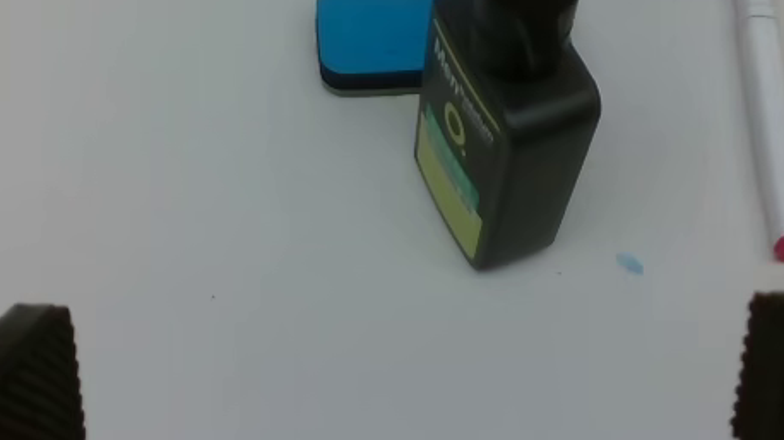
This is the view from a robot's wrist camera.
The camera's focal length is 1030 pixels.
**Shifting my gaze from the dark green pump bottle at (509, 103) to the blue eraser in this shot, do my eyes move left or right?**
left

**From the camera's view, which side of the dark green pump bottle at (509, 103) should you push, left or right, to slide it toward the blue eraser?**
right

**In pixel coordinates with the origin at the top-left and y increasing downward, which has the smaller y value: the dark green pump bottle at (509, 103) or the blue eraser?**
the blue eraser

